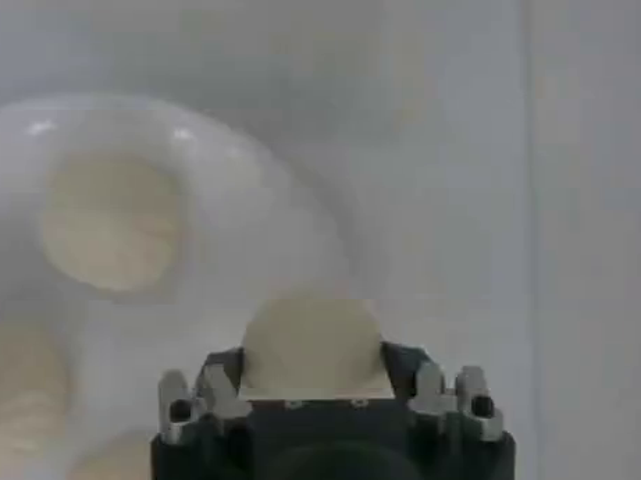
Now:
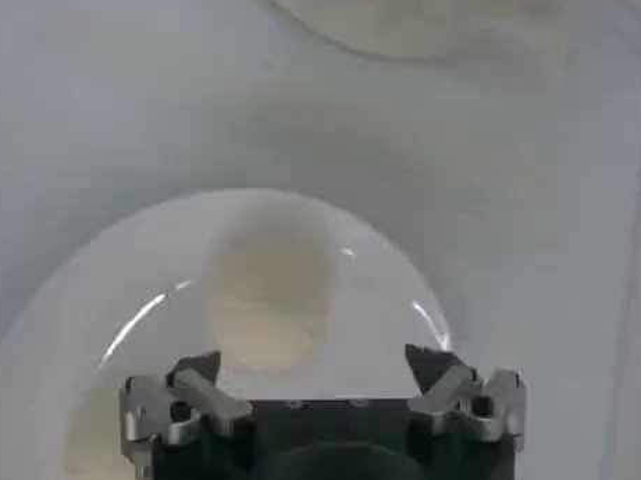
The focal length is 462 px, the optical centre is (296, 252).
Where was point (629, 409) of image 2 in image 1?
[553, 268]
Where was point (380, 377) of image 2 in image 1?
[265, 273]
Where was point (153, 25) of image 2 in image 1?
out of view
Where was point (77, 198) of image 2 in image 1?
out of view
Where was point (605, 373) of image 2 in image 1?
[522, 235]
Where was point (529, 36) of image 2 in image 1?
out of view
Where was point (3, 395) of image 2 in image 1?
out of view
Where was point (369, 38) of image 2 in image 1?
out of view
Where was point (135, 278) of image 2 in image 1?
out of view
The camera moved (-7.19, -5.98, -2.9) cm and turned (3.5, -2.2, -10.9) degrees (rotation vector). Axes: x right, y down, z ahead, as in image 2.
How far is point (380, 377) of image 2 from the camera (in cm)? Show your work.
Match in image 1: (265, 273)
Lens distortion: small
With the camera's turn undone = (265, 273) rotated by (-3.5, 2.2, 10.9) degrees = (276, 297)
Shift in x = 276 - 380 = -104 px
Pixels from centre = 276 - 296 = -20 px
Depth = (focal length · move right - pixels from centre · move ahead) / shift = (462 · (-7.19) - (-20) · (-2.9)) / (-104) = (-3321.78 - 58) / (-104) = -3379.78 / (-104) = 32.5 cm
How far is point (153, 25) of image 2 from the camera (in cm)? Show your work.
Match in image 1: out of view, so can't triangulate
Depth ≈ 28.9 cm
